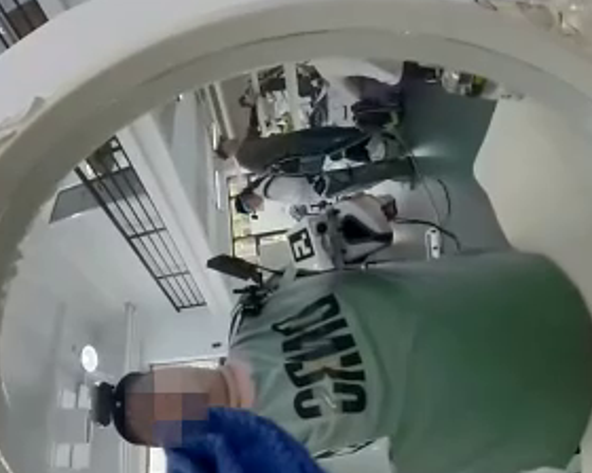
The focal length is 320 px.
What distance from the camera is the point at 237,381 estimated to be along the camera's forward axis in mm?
572

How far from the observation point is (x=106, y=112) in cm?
29.3

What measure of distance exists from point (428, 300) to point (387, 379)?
166 millimetres

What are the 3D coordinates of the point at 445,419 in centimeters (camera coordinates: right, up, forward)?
(26.3, -27.8, 47.1)

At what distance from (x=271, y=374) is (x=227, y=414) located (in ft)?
1.660

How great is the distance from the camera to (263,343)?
0.598 meters

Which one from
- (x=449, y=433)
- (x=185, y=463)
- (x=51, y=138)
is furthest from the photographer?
(x=449, y=433)

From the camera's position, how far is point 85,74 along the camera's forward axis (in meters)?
0.270

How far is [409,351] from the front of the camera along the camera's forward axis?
1.731ft

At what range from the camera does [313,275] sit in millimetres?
662

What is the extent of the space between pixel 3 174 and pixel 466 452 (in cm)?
74.1

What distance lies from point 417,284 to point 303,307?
0.725 feet

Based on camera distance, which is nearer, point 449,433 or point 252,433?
point 252,433

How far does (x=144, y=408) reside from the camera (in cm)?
50.2

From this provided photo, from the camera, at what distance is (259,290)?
68.2 cm

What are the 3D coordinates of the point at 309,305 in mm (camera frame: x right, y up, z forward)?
(29, -130, 620)

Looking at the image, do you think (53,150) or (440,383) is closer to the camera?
(53,150)

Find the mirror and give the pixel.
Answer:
(461, 210)
